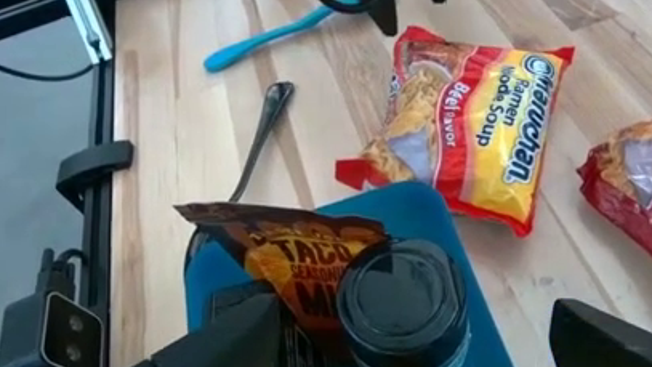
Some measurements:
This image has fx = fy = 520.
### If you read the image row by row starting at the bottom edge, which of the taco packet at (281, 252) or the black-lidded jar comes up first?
the black-lidded jar

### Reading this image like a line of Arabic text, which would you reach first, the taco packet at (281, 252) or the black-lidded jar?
the black-lidded jar

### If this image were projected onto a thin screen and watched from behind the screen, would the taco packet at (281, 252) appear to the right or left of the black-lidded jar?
right

